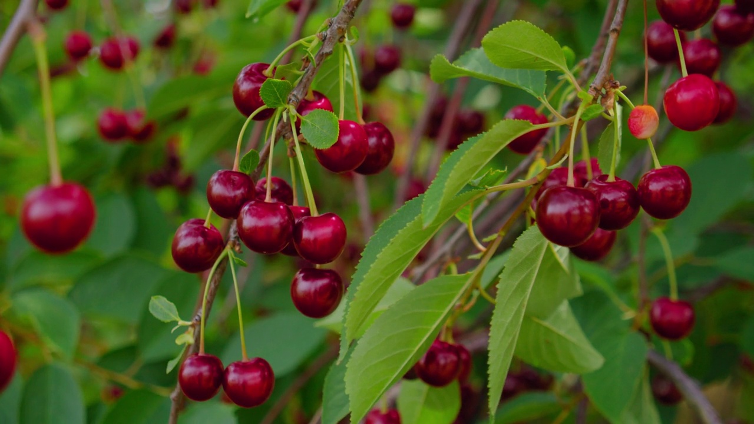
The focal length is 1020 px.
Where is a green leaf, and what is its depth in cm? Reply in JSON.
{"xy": [403, 340], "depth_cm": 31.8}
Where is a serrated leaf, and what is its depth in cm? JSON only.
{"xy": [523, 47], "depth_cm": 30.9}
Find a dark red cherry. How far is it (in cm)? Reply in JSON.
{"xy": [57, 217], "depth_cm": 26.6}
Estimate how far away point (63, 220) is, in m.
0.266
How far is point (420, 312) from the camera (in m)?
0.323
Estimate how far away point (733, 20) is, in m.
0.403
